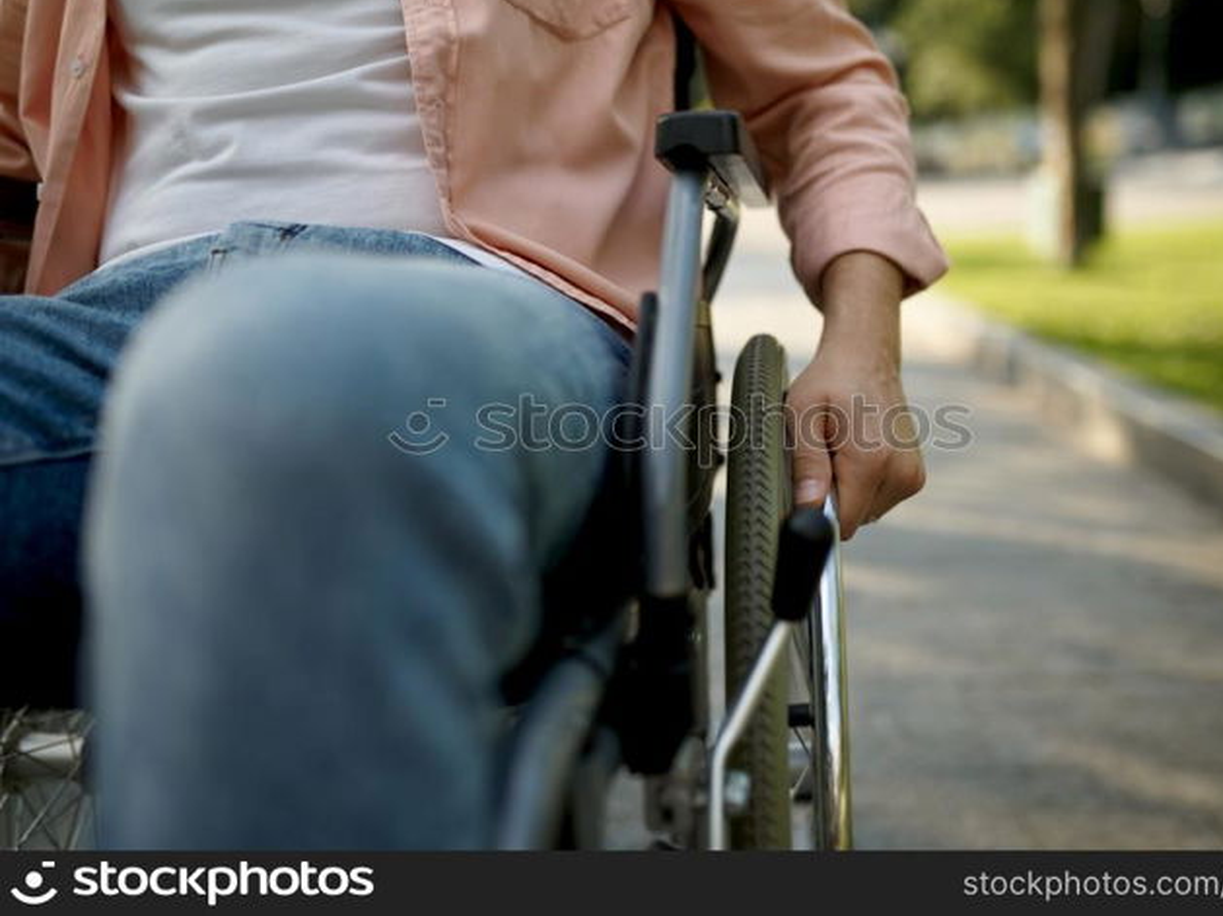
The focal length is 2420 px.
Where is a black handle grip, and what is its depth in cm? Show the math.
Location: (800, 563)
Endpoints: (786, 621), (813, 508)
Size in the image = sqrt((813 - 786)**2 + (621 - 508)**2) = 116 px
Actual size ~ 6.7 cm
Distance from the camera = focal length * actual size / size in the image = 2420 * 6.7 / 116 = 139.8 cm
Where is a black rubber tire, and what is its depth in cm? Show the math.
Location: (755, 584)
Endpoints: (755, 339), (759, 845)
Size in the image = sqrt((759 - 755)**2 + (845 - 339)**2) = 506 px
Actual size ~ 32.0 cm
Distance from the camera = focal length * actual size / size in the image = 2420 * 32.0 / 506 = 153.0 cm
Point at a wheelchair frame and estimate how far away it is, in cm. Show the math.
Location: (677, 590)
Endpoints: (660, 835), (724, 111)
Size in the image = sqrt((724 - 660)**2 + (835 - 111)**2) = 727 px
Actual size ~ 41.1 cm
Distance from the camera = focal length * actual size / size in the image = 2420 * 41.1 / 727 = 136.8 cm
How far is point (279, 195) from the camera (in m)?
1.649
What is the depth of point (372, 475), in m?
1.113
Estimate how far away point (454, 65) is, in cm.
165.8
